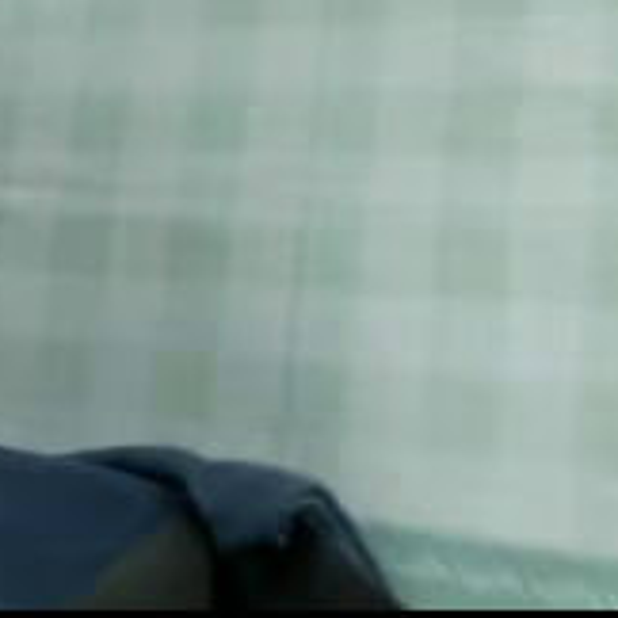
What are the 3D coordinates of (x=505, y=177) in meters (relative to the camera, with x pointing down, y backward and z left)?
(-0.071, -0.488, -0.105)

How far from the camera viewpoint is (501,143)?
1.616 ft

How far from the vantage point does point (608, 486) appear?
0.445m

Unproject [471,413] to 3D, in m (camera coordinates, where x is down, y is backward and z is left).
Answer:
(0.055, -0.467, -0.084)

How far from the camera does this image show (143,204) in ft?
1.749

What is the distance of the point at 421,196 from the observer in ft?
1.624

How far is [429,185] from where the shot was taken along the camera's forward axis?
496 millimetres

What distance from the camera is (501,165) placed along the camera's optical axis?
489 mm

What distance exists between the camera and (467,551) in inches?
17.88

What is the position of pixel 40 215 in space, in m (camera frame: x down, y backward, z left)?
(-0.060, -0.548, 0.172)

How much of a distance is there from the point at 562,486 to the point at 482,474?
1.52 inches

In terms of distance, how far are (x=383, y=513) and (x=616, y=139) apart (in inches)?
9.08

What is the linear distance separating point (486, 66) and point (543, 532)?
25.4 centimetres

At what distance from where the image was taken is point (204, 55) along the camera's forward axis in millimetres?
544

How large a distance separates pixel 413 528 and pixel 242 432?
0.108 metres

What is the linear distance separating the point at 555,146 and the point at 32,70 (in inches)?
13.03

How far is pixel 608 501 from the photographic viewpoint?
444mm

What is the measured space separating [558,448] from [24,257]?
337 millimetres
